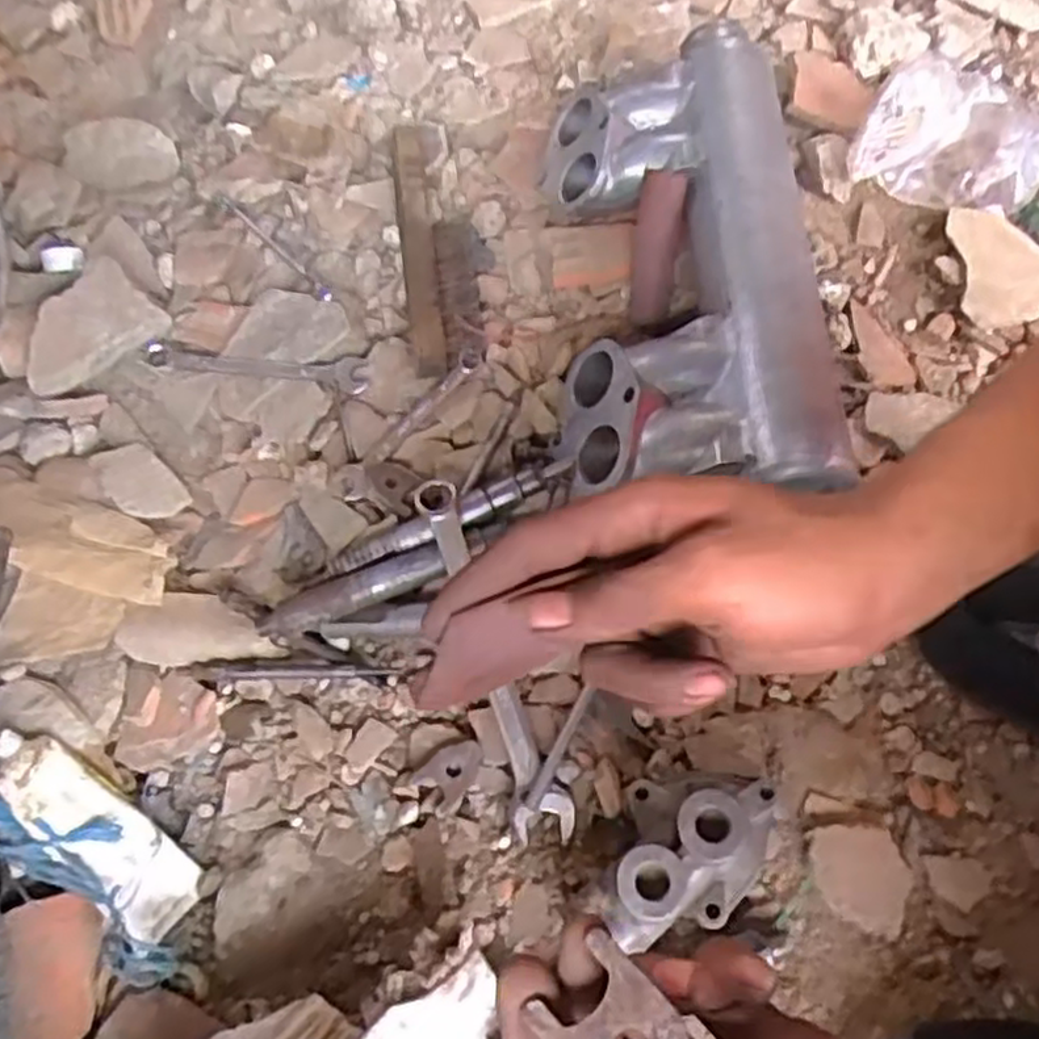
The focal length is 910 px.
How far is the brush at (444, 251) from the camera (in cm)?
65.3
